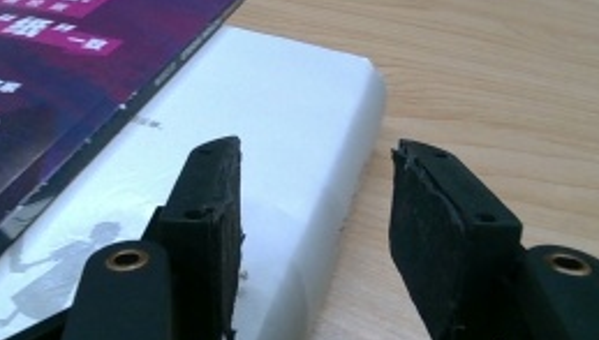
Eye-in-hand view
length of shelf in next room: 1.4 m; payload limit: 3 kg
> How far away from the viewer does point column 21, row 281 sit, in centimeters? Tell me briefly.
Close to 10.9 centimeters.
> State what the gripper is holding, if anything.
The gripper isn't holding anything; its black jaws are open.
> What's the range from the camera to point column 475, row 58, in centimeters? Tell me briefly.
Point column 475, row 58 sits about 26.1 centimeters away.
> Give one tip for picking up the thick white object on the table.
Grip it firmly across its thickness and keep it level so that the purple item on top doesn't slide off.
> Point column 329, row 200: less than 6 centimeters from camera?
No.
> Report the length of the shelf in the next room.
1.4 m
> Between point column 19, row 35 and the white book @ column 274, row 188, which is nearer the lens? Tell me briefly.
The white book @ column 274, row 188, I think.
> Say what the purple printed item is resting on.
The purple printed item is resting on the white book-like object.
